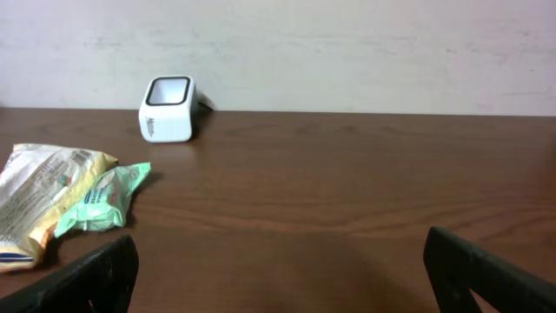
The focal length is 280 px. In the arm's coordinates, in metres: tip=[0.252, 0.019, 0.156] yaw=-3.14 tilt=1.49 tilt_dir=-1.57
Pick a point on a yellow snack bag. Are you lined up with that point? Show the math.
Yellow snack bag: pixel (50, 173)
Going straight down, the gripper lands: below the image
Offset right in the image ≈ -0.272 m
Offset up in the image ≈ 0.211 m
Image right, in the arm's axes = (cos(yaw), sin(yaw)) = (cos(-3.14), sin(-3.14)) = (-1.000, -0.002)
Image up, in the arm's axes = (-sin(yaw), cos(yaw)) = (0.002, -1.000)
Move = offset right * image right + offset up * image up = -0.272 * (-1.000, -0.002) + 0.211 * (0.002, -1.000) = (0.272, -0.210) m
Goal = tip + move = (0.252, 0.019) + (0.272, -0.210) = (0.524, -0.191) m
Distance to move = sqrt(0.272^2 + (-0.210)^2) = 0.344 m
Lined up (within 0.02 m)? 0.344 >= 0.02, so no
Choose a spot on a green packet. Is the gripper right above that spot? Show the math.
Green packet: pixel (97, 213)
Going straight down, the gripper lands: below the image
Offset right in the image ≈ -0.198 m
Offset up in the image ≈ 0.167 m
Image right, in the arm's axes = (cos(yaw), sin(yaw)) = (cos(-3.14), sin(-3.14)) = (-1.000, -0.002)
Image up, in the arm's axes = (-sin(yaw), cos(yaw)) = (0.002, -1.000)
Move = offset right * image right + offset up * image up = -0.198 * (-1.000, -0.002) + 0.167 * (0.002, -1.000) = (0.198, -0.167) m
Goal = tip + move = (0.252, 0.019) + (0.198, -0.167) = (0.450, -0.148) m
Distance to move = sqrt(0.198^2 + (-0.167)^2) = 0.259 m
Lined up (within 0.02 m)? 0.259 >= 0.02, so no
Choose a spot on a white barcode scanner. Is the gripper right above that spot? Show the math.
White barcode scanner: pixel (168, 108)
Going straight down, the gripper lands: below the image
Offset right in the image ≈ -0.183 m
Offset up in the image ≈ 0.382 m
Image right, in the arm's axes = (cos(yaw), sin(yaw)) = (cos(-3.14), sin(-3.14)) = (-1.000, -0.002)
Image up, in the arm's axes = (-sin(yaw), cos(yaw)) = (0.002, -1.000)
Move = offset right * image right + offset up * image up = -0.183 * (-1.000, -0.002) + 0.382 * (0.002, -1.000) = (0.184, -0.382) m
Goal = tip + move = (0.252, 0.019) + (0.184, -0.382) = (0.436, -0.363) m
Distance to move = sqrt(0.184^2 + (-0.382)^2) = 0.424 m
Lined up (within 0.02 m)? 0.424 >= 0.02, so no
